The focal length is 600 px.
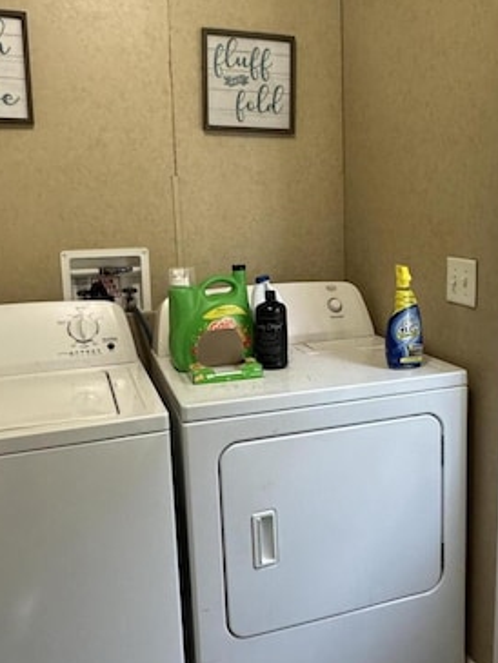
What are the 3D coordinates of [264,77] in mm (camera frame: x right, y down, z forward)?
(57, -878, 2002)

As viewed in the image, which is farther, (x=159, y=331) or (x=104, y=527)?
(x=159, y=331)

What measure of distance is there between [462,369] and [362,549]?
1.77 ft

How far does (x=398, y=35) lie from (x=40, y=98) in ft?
3.63

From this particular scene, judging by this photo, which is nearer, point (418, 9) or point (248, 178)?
point (418, 9)

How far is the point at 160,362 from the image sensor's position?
1.74 metres

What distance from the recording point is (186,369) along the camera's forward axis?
1654mm

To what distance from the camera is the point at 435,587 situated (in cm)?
165

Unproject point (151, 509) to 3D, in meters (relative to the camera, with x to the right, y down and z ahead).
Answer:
(-0.21, 0.39, 1.38)

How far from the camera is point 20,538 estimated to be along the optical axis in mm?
1310

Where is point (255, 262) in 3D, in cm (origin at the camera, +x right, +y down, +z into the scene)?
(3, -26, 213)

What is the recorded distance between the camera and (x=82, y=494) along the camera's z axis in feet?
4.35

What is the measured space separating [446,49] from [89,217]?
3.87 feet

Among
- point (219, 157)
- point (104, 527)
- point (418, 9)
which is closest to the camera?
point (104, 527)

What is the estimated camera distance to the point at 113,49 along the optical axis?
6.16 feet

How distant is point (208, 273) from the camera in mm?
2092

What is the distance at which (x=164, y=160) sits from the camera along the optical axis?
6.48 ft

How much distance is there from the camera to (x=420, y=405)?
154 cm

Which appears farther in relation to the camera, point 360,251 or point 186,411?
point 360,251

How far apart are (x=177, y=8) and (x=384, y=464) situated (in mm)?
1549

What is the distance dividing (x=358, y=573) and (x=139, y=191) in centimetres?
133

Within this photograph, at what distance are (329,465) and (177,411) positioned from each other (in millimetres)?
397

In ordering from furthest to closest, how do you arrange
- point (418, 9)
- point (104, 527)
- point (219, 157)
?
point (219, 157) > point (418, 9) > point (104, 527)
